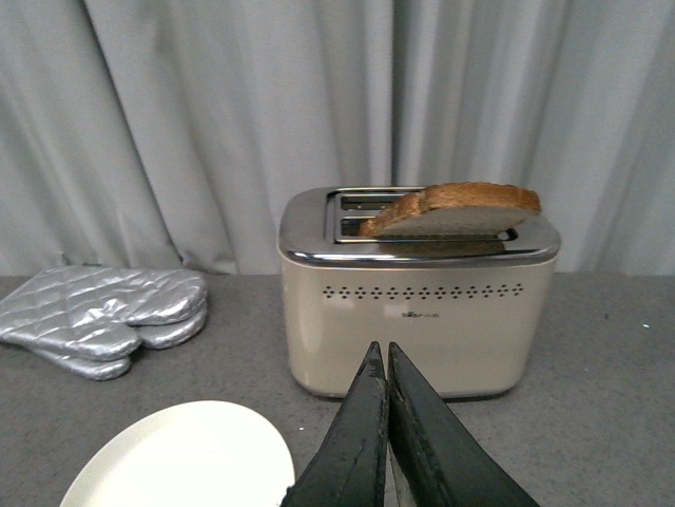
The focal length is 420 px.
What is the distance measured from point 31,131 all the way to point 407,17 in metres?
0.495

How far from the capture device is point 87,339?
46.6cm

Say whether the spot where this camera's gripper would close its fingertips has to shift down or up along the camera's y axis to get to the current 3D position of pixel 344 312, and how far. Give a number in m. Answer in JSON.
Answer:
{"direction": "down", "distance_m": 0.024}

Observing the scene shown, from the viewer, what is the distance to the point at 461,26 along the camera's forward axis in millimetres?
517

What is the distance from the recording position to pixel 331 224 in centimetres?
38.3

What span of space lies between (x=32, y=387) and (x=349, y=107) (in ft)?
1.622

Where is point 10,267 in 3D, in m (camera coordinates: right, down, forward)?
(-0.506, 0.014, 0.641)

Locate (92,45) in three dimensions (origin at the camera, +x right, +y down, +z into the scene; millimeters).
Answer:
(-276, -238, 467)

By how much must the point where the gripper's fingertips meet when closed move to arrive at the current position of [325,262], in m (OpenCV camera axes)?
(-0.018, -0.019, 0.239)

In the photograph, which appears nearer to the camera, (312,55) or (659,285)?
(312,55)

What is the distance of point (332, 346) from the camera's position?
390 millimetres

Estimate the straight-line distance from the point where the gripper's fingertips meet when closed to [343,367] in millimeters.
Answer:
314

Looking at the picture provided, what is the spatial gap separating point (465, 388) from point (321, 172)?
318 millimetres

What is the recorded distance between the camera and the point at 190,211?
0.570 m

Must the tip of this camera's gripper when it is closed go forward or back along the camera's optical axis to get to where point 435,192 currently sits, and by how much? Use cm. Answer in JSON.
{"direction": "forward", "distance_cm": 17.1}

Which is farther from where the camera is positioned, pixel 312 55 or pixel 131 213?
pixel 131 213

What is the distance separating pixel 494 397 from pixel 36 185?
2.109ft

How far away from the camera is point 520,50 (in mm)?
486

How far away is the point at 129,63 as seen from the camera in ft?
1.525

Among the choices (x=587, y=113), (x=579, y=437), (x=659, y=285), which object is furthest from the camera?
(x=659, y=285)

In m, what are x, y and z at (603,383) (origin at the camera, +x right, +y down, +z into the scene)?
(0.291, 0.137, 0.455)

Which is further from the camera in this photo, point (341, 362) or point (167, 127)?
point (167, 127)

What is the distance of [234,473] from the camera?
36.9 cm

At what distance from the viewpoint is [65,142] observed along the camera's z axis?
21.10 inches

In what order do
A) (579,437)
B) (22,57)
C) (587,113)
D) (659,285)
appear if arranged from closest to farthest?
(579,437), (22,57), (587,113), (659,285)

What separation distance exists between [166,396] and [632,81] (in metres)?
0.646

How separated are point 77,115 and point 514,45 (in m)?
0.530
